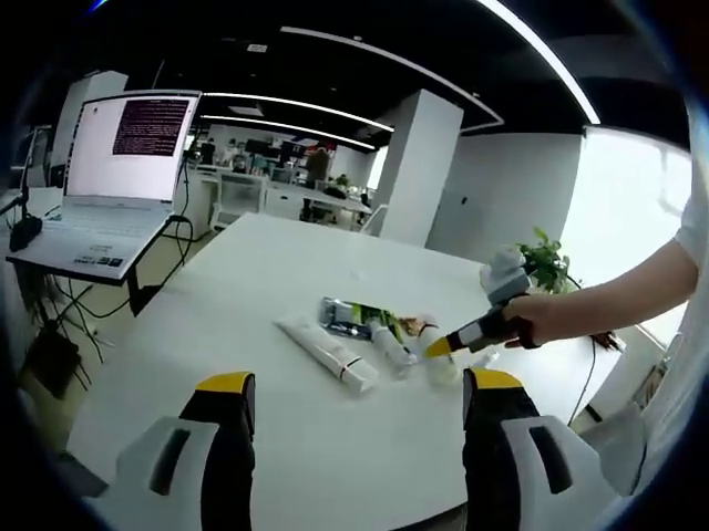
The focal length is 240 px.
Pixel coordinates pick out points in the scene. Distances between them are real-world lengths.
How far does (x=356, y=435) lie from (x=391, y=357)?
0.153 meters

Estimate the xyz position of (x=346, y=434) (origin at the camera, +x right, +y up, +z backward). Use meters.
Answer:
(-0.015, -0.194, -0.218)

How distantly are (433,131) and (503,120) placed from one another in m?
1.223

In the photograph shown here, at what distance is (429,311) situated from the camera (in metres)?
0.580

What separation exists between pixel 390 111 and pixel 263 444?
4843mm

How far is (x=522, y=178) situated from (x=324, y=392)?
3281mm

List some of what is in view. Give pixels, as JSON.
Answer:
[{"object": "laptop", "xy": [116, 183]}]

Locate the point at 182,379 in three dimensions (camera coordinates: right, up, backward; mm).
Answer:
(-219, -142, -202)

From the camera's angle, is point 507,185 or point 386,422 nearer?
point 386,422

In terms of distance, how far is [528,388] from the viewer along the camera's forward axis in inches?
13.25

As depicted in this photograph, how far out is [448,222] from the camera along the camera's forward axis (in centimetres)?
366.8

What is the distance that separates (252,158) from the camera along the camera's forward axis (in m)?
4.212

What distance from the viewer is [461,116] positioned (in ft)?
8.630

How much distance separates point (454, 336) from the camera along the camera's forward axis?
305 mm

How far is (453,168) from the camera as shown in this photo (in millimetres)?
3677

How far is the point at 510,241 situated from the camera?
2.497 meters

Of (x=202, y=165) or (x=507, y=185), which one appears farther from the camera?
(x=202, y=165)

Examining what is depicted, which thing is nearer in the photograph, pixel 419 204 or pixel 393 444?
pixel 393 444
